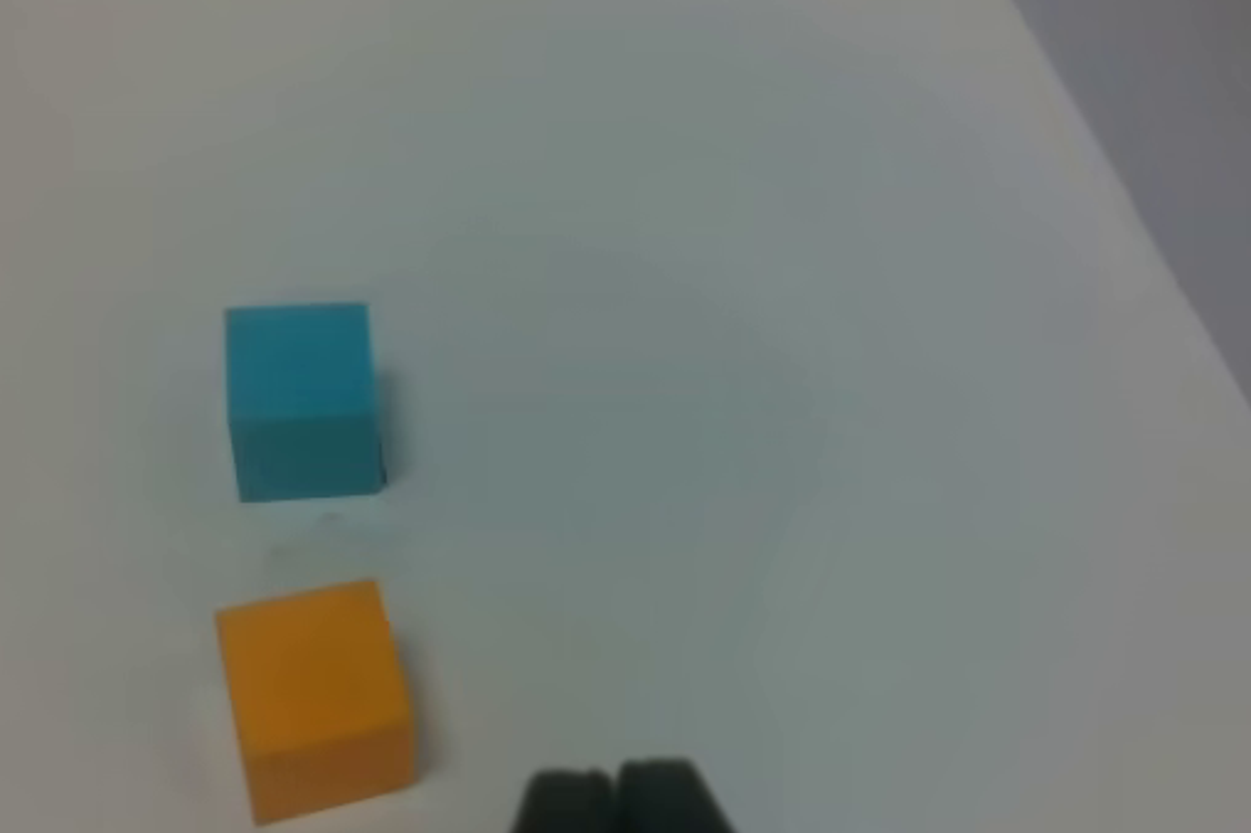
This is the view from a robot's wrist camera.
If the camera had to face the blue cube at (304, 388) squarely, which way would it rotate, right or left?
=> Left.
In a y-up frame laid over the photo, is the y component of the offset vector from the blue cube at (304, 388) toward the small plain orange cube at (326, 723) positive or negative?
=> Negative.
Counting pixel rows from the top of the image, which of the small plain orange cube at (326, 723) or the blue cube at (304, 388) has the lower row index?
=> The blue cube.
